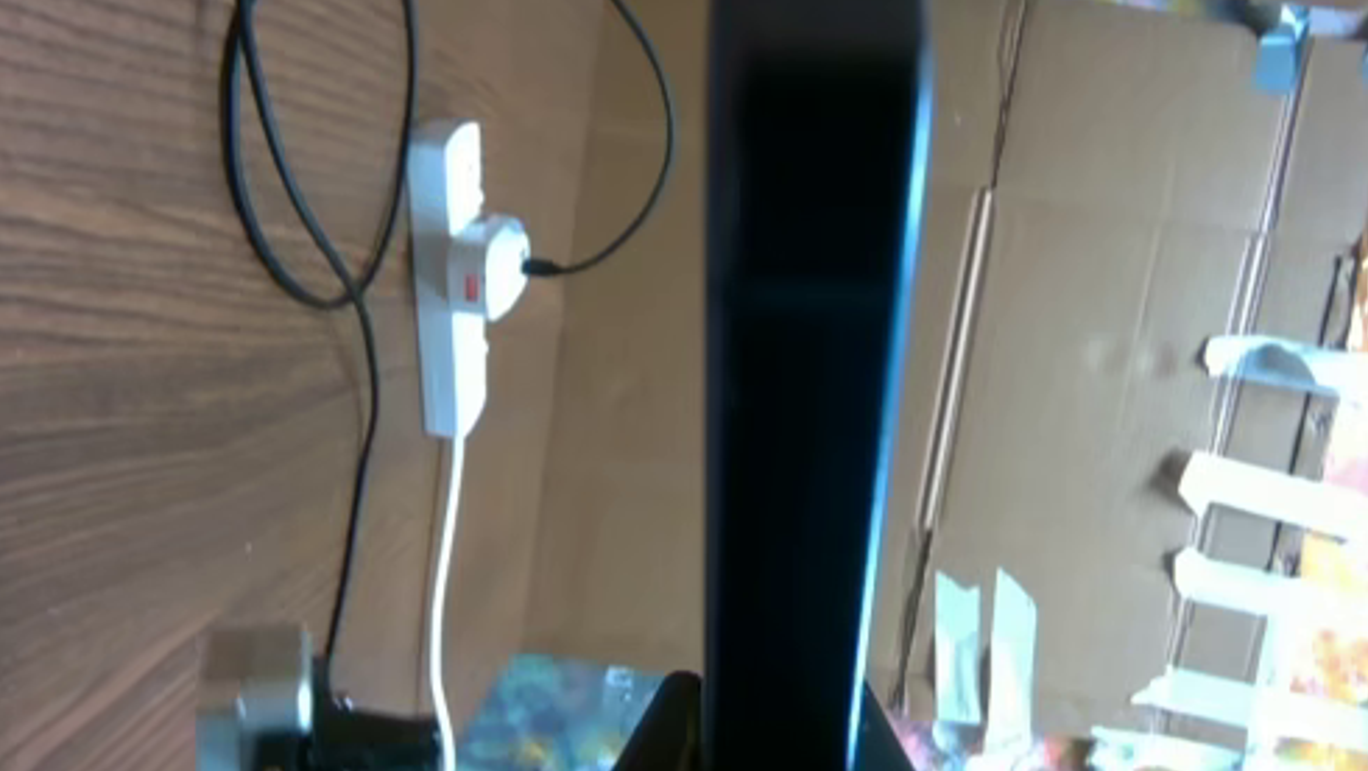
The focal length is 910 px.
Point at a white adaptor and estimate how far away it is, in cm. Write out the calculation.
Pixel: (467, 244)
Edge pixels: (414, 281), (522, 274)
Span in pixels = sqrt((522 - 414)**2 + (281 - 274)**2) = 108 px
Real span ~ 6.4 cm
Distance = focal length * real span / span in pixels = 910 * 6.4 / 108 = 53.9 cm
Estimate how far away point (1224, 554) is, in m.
1.020
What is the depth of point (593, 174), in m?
0.985
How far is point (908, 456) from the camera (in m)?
1.014
